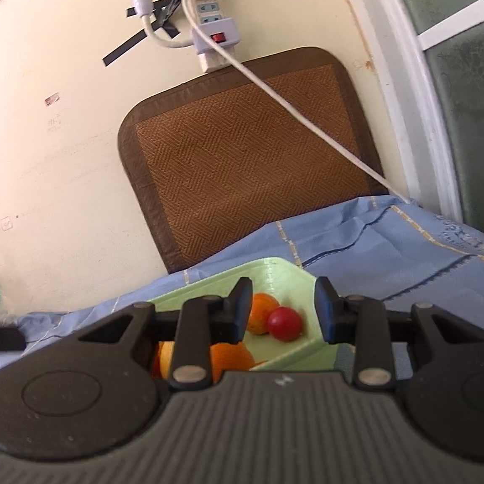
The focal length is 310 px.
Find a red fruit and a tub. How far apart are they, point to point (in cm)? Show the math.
Red fruit: pixel (285, 323), depth ≈ 22.8 cm
Tub: pixel (272, 271), depth ≈ 29.5 cm
Difference across the image ≈ 3.0 cm
Depth difference = 29.5 − 22.8 = 6.7 cm
Straight-line distance = √(difference across the image² + depth difference²) = √(3.0² + 6.7²) = 7.3 cm
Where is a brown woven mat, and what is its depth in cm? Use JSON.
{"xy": [239, 160], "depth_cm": 46.6}
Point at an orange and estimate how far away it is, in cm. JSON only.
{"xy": [262, 310], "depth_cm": 25.1}
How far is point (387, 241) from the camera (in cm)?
36.6
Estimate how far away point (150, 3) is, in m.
0.345
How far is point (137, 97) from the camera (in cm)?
44.6
